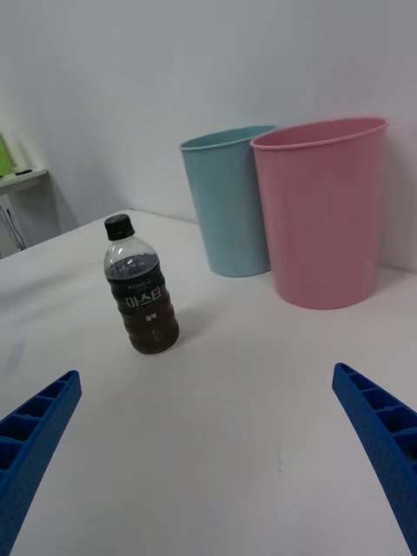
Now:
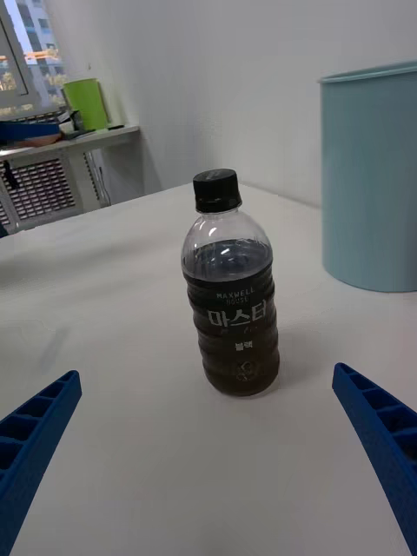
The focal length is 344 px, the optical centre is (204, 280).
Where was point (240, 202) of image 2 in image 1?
[133, 232]
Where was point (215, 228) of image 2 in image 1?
[121, 249]
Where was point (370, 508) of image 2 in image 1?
[229, 385]
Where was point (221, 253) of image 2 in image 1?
[128, 263]
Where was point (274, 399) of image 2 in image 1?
[177, 350]
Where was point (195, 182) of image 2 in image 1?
[106, 223]
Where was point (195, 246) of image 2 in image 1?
[111, 261]
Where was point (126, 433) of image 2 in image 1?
[85, 390]
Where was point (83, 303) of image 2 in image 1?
[31, 323]
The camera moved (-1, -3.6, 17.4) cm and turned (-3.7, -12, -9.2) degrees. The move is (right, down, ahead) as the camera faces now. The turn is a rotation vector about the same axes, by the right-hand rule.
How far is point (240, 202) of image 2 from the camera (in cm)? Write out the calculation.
In image 1: (133, 232)
Lens distortion: small
With the camera's turn undone = (133, 232) rotated by (3.7, 12, 9.2) degrees = (216, 205)
Disparity in x = 216 − 240 = -24 px
Pixels from centre = 216 − 204 = 12 px
Depth = (focal length × move right − pixels from centre × move ahead) ÷ disparity = (344 × (-1) − 12 × 17.4) ÷ (-24) = (-344 − 208.8) ÷ (-24) = -552.8 ÷ (-24) = 23.0 cm
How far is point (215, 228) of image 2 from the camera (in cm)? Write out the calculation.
In image 1: (121, 249)
Lens distortion: small
With the camera's turn undone = (121, 249) rotated by (3.7, 12, 9.2) degrees = (202, 221)
Disparity in x = 202 − 215 = -13 px
Pixels from centre = 202 − 204 = -2 px
Depth = (focal length × move right − pixels from centre × move ahead) ÷ disparity = (344 × (-1) − (-2) × 17.4) ÷ (-13) = (-344 − (-34.8)) ÷ (-13) = -309.2 ÷ (-13) = 23.8 cm
